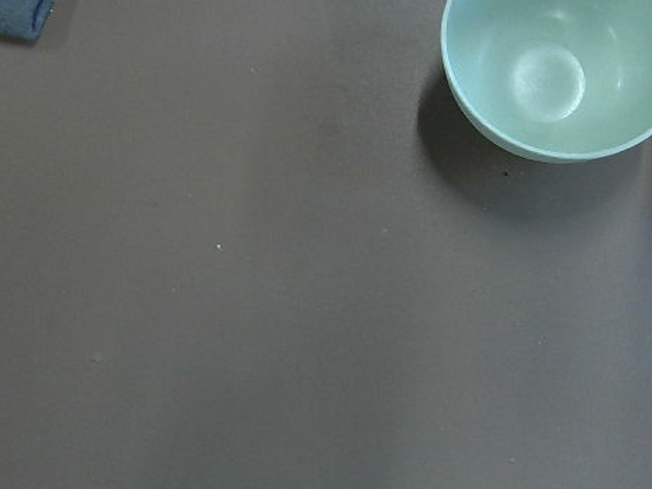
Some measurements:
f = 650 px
Input: For this image, is the point at 140,354 less than 700 millimetres away from the camera?
Output: Yes.
Input: Does the gap between the lens and the point at 305,187 exceed 900 millimetres?
Output: No.
Input: how far the point at 305,187 from the point at 120,203
(in mm) Roughly is fine. Don't use digits.
Output: One hundred ten millimetres.
Input: Find the distance between the point at 363,400 and the camera. (in mm) Roughly is fine. Don't use digits.
Output: Three hundred sixty-four millimetres.
Input: Guess how far the point at 113,404 is from the lens. (in mm) Roughly is fine. Don't use digits.
Output: Three hundred seventy-six millimetres.
